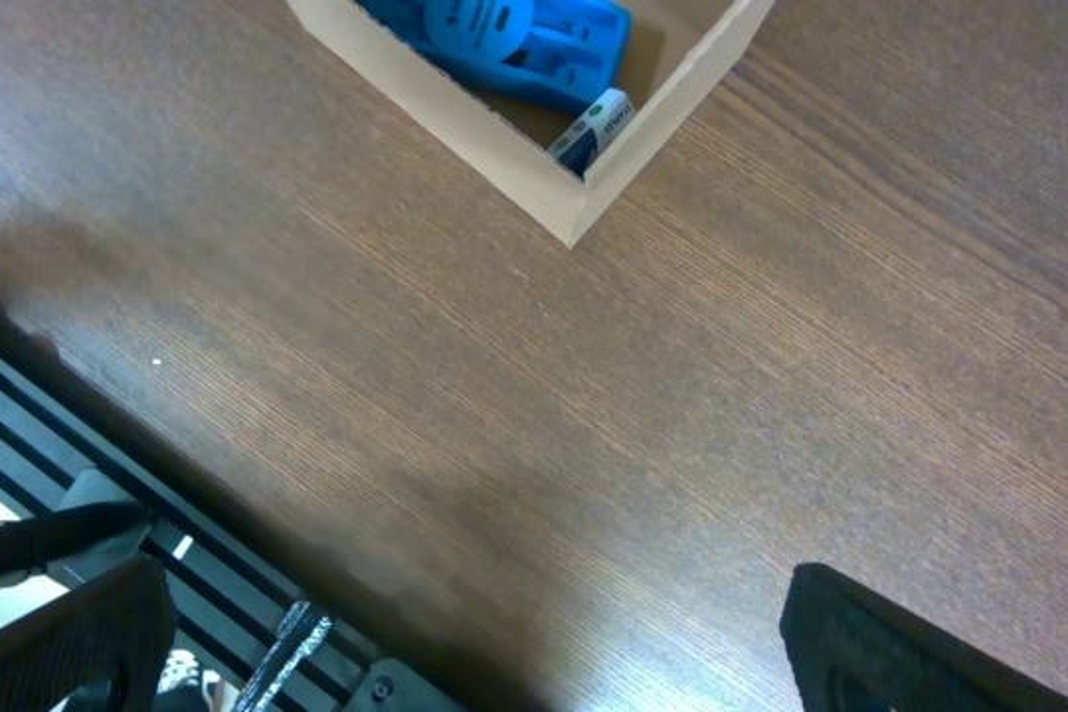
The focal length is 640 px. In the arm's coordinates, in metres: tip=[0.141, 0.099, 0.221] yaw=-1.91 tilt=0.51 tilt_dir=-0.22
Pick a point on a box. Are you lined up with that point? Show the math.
Box: pixel (507, 141)
Spot straight below the gripper: (513, 456)
Offset right in the picture ≈ -0.002 m
Offset up in the picture ≈ 0.134 m
Picture right, in the arm's axes = (cos(yaw), sin(yaw)) = (cos(-1.91), sin(-1.91)) = (-0.333, -0.943)
Picture up, in the arm's axes = (-sin(yaw), cos(yaw)) = (0.943, -0.333)
Move = offset right × picture right + offset up × picture up = -0.002 × (-0.333, -0.943) + 0.134 × (0.943, -0.333) = (0.127, -0.043) m
New position = tip + move = (0.141, 0.099) + (0.127, -0.043) = (0.268, 0.056) m
Length of the move = √(0.127² + (-0.043)²) = 0.134 m
Lined up (within 0.02 m)? 0.134 ≥ 0.02, so no
